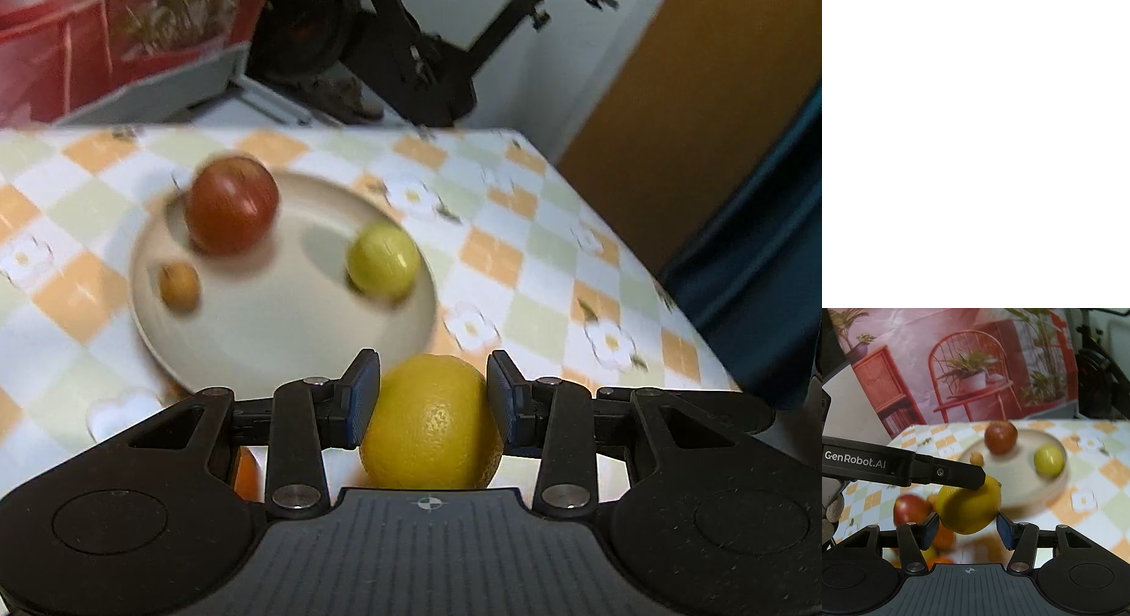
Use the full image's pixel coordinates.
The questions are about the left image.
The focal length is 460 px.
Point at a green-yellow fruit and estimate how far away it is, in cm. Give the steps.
Pixel: (383, 260)
Edge pixels: (369, 299), (397, 224)
Size in pixels = sqrt((397 - 369)^2 + (299 - 224)^2) = 80 px
True size ≈ 5.3 cm
Distance = focal length * true size / size in pixels = 460 * 5.3 / 80 = 30.5 cm
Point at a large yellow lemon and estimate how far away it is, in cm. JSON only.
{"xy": [431, 425], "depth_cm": 14.2}
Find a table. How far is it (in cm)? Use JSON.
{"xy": [563, 269], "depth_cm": 42.5}
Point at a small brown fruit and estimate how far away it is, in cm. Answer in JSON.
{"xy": [179, 286], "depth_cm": 23.2}
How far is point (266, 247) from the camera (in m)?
0.299
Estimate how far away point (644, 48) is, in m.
0.675
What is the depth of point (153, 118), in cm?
93.9
